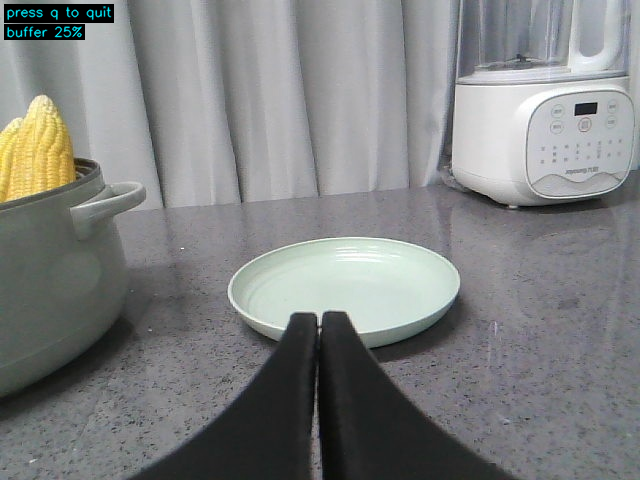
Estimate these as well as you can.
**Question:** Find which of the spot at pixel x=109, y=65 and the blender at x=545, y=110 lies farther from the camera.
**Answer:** the spot at pixel x=109, y=65

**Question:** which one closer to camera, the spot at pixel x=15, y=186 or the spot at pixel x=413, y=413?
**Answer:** the spot at pixel x=413, y=413

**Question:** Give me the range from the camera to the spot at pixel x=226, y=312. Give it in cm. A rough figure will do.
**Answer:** approximately 45cm

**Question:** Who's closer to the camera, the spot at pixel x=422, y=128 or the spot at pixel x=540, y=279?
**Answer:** the spot at pixel x=540, y=279

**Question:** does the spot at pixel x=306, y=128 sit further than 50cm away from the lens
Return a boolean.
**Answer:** true

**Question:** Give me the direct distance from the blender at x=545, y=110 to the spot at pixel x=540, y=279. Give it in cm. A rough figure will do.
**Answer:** approximately 24cm

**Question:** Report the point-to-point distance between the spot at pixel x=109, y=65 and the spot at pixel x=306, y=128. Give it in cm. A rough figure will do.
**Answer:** approximately 31cm

